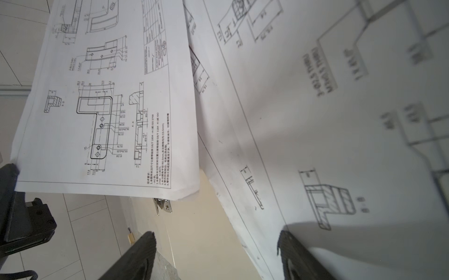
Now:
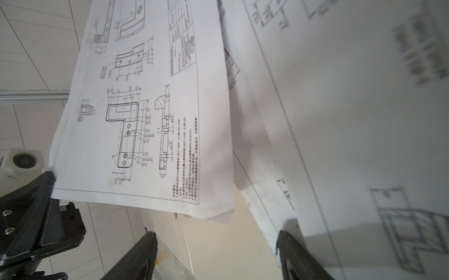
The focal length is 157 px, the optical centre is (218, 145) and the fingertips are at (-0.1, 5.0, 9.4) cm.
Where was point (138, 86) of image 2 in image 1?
[111, 81]
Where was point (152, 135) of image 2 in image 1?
[126, 128]
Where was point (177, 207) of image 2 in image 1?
[151, 192]
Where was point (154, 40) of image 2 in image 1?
[128, 38]
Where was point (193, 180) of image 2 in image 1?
[166, 167]
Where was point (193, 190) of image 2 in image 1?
[165, 176]
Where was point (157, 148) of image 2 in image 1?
[132, 140]
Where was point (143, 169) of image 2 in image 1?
[118, 160]
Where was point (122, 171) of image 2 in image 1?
[95, 162]
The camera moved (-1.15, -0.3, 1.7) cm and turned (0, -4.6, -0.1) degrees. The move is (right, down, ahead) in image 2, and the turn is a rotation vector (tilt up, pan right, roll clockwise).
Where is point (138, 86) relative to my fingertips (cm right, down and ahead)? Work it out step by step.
In image 1: (111, 81)
Lens distortion: small
Without the rotation = (111, 81) rotated by (0, 4.6, 0.1) degrees = (129, 84)
Shift in x = 129 - 138 = -9 px, too small to triangulate
Estimated depth ≈ 15.7 cm
Right of the camera ≈ -8.1 cm
Down from the camera ≈ -5.6 cm
Offset = (right, down, depth) - fingertips = (-8.1, -5.6, 15.7) - (-0.1, 5.0, 9.4) = (-8.0, -10.6, 6.3) cm
Between the fingers? no
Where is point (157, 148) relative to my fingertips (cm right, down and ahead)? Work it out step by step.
In image 1: (132, 140)
Lens distortion: small
Without the rotation = (132, 140) rotated by (0, 4.6, 0.1) degrees = (148, 140)
Shift in x = 148 - 157 = -9 px, too small to triangulate
Estimated depth ≈ 13.6 cm
Right of the camera = (x - centre x) × depth / focal length = (157 - 218) × 13.6 / 157 = -5.3 cm
Down from the camera = (y - centre y) × depth / focal length = (148 - 145) × 13.6 / 157 = 0.3 cm
Offset = (right, down, depth) - fingertips = (-5.3, 0.3, 13.6) - (-0.1, 5.0, 9.4) = (-5.2, -4.7, 4.2) cm
Between the fingers? no
